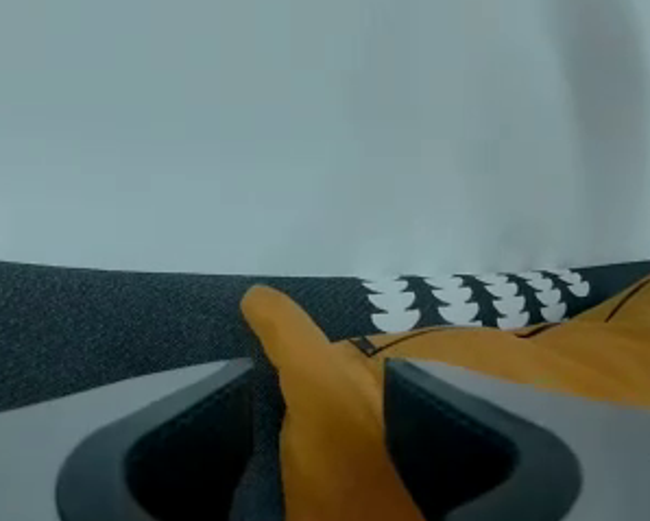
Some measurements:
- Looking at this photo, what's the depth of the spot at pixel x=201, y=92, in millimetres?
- Depth: 220 millimetres.
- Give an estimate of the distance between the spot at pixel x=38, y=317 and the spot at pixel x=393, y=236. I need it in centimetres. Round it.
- The distance is about 30 centimetres.
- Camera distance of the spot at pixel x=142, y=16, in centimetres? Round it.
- It's about 19 centimetres away.
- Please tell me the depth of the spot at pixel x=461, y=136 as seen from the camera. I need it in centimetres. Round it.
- I'd estimate 29 centimetres.
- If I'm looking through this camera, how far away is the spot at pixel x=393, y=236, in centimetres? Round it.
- It's 31 centimetres away.
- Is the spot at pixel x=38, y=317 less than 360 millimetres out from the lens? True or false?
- True.
